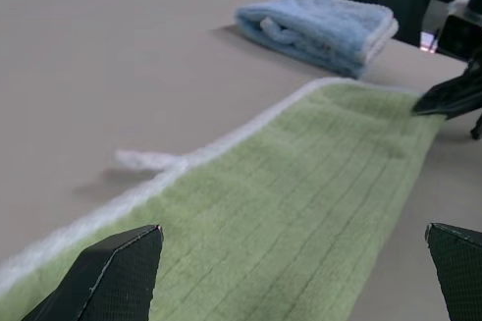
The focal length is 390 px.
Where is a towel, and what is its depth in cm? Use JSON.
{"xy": [335, 34], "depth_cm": 39.4}
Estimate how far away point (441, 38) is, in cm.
39.8
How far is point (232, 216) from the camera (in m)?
0.189
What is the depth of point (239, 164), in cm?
22.6
